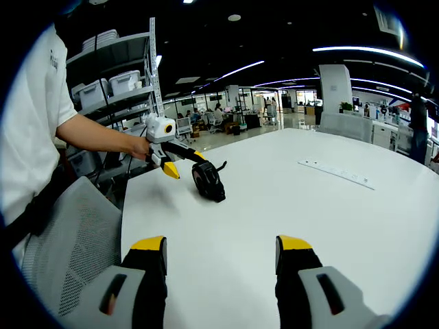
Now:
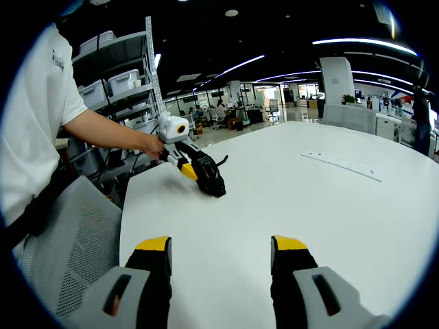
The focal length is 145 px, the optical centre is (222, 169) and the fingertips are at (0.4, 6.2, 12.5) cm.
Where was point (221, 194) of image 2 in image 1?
[221, 199]
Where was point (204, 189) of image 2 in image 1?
[204, 194]
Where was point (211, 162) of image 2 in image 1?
[212, 168]
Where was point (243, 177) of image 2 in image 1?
[242, 183]
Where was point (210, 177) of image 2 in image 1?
[211, 182]
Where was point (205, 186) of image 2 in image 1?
[205, 191]
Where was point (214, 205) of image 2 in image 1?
[213, 209]
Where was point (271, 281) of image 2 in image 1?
[276, 280]
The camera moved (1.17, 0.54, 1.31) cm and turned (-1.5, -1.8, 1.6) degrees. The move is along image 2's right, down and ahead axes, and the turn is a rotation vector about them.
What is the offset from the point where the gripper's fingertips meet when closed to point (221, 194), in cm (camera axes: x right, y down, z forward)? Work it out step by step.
In image 1: (221, 199)
Lens distortion: small
Without the rotation = (221, 199) rotated by (1.5, 1.8, -1.6) degrees = (226, 195)
Disparity in x = 226 − 221 = 5 px, too small to triangulate
Depth ≈ 32.4 cm
Right of the camera ≈ -0.1 cm
Down from the camera ≈ 5.8 cm
Offset = (right, down, depth) − fingertips = (-0.1, 5.8, 32.4) − (0.4, 6.2, 12.5) = (-0.5, -0.4, 19.9) cm
Between the fingers? no
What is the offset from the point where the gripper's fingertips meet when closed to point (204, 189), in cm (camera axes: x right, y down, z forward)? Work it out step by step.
In image 1: (204, 194)
Lens distortion: small
Without the rotation = (204, 194) rotated by (1.5, 1.8, -1.6) degrees = (209, 190)
Disparity in x = 209 − 204 = 5 px, too small to triangulate
Depth ≈ 35.1 cm
Right of the camera ≈ -4.2 cm
Down from the camera ≈ 5.0 cm
Offset = (right, down, depth) − fingertips = (-4.2, 5.0, 35.1) − (0.4, 6.2, 12.5) = (-4.6, -1.2, 22.6) cm
Between the fingers? no
